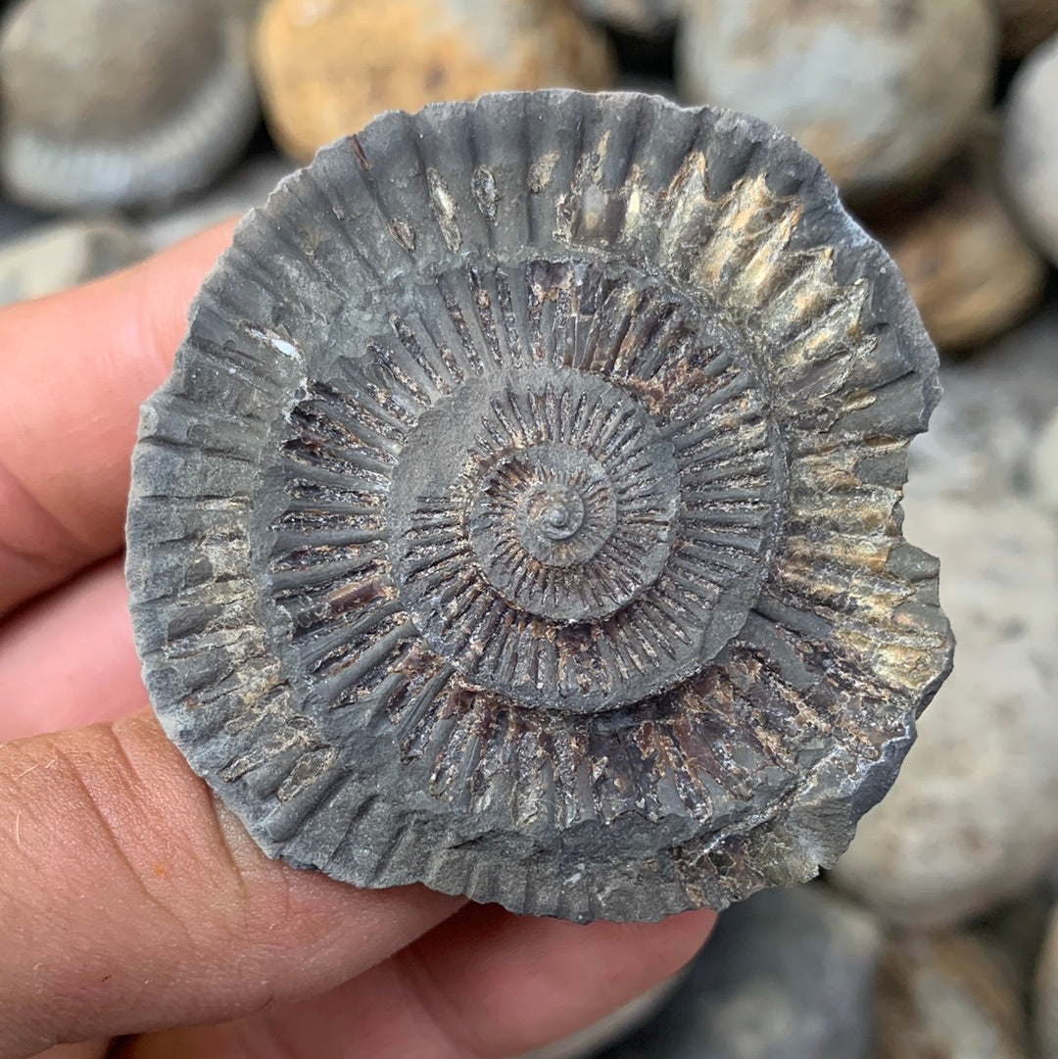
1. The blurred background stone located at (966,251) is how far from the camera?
8.3 inches
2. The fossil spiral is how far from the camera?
4.9 inches
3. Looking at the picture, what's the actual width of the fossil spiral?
2.6 inches
